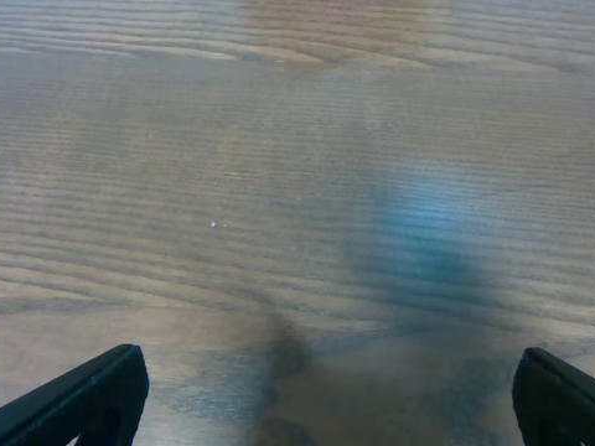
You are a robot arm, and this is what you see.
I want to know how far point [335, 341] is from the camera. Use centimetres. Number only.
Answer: 18.3
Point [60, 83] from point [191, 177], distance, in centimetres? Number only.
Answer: 13.4
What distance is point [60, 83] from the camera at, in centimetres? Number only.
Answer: 28.8
